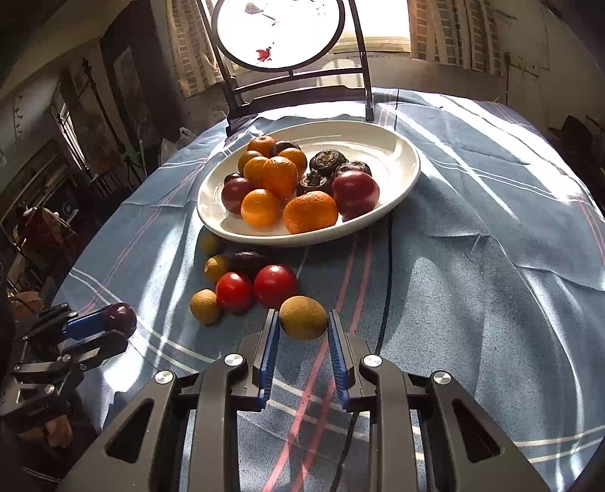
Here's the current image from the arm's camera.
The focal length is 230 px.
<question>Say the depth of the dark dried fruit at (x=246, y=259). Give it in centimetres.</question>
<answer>It's 17.1 centimetres away.</answer>
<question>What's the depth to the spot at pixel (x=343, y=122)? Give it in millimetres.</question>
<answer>Approximately 307 millimetres.</answer>
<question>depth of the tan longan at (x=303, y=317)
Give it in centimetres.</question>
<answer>Depth: 11.8 centimetres.</answer>
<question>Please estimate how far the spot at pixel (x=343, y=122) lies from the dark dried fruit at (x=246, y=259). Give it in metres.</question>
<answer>Somewhere around 0.267 metres.</answer>
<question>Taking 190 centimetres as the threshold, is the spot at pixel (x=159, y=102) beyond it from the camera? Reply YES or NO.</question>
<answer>NO</answer>
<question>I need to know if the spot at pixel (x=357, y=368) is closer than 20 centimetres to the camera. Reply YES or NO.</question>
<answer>YES</answer>
